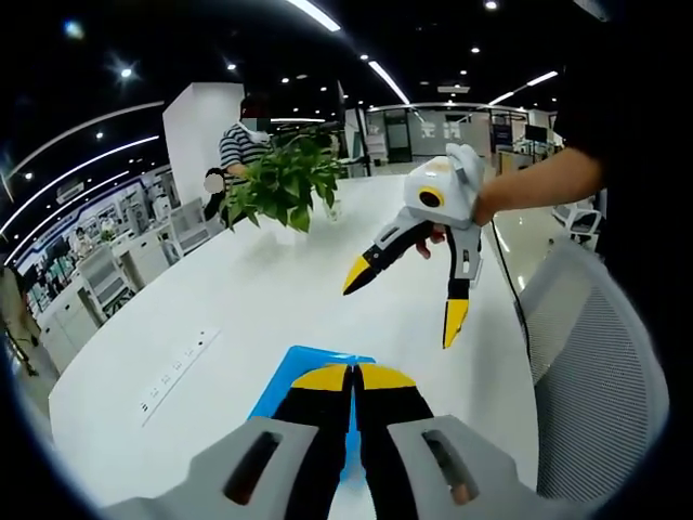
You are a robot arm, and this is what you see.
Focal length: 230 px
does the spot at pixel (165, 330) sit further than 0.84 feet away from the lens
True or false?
true

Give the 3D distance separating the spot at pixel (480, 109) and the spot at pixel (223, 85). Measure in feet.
20 feet

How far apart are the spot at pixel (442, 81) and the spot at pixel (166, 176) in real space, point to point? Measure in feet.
21 feet

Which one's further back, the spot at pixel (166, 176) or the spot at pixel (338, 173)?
the spot at pixel (166, 176)

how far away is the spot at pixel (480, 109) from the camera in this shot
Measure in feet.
15 feet

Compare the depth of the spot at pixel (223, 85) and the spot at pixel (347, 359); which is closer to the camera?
the spot at pixel (347, 359)

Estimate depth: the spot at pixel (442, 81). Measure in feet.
12 feet

